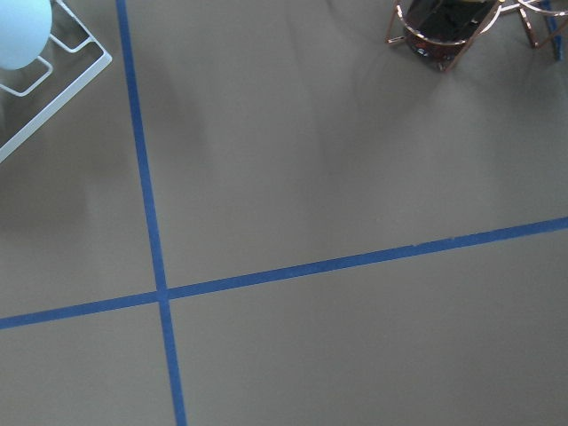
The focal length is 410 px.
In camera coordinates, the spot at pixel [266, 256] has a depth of 38 cm.
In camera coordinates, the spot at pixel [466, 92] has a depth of 38 cm.
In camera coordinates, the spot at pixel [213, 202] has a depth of 39 cm.
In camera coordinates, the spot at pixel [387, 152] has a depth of 38 cm.
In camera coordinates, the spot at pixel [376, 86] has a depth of 39 cm.
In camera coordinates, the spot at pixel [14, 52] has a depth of 31 cm.
